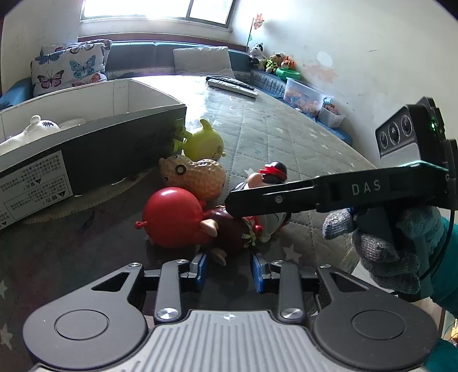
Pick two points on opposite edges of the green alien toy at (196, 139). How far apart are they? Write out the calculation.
Physical span ~ 5.7 cm
Edges: (173, 140), (222, 139)
Apparent span = sqrt((222 - 173)**2 + (140 - 139)**2) = 49 px
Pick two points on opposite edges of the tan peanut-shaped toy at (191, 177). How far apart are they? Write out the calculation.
Physical span ~ 6.4 cm
Edges: (160, 173), (224, 183)
Apparent span = sqrt((224 - 160)**2 + (183 - 173)**2) = 65 px
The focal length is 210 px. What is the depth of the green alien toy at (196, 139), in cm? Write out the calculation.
Distance from the camera = focal length * physical span / apparent span = 210 * 5.7 / 49 = 24.4 cm
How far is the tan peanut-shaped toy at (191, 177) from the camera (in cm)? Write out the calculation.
Distance from the camera = focal length * physical span / apparent span = 210 * 6.4 / 65 = 20.7 cm
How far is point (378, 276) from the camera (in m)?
0.140
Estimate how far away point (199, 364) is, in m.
0.041
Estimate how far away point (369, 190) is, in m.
0.103
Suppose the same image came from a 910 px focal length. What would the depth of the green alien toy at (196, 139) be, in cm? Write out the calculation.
Distance from the camera = focal length * physical span / apparent span = 910 * 5.7 / 49 = 105.9 cm
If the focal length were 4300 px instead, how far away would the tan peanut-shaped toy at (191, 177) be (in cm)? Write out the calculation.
Distance from the camera = focal length * physical span / apparent span = 4300 * 6.4 / 65 = 423.4 cm
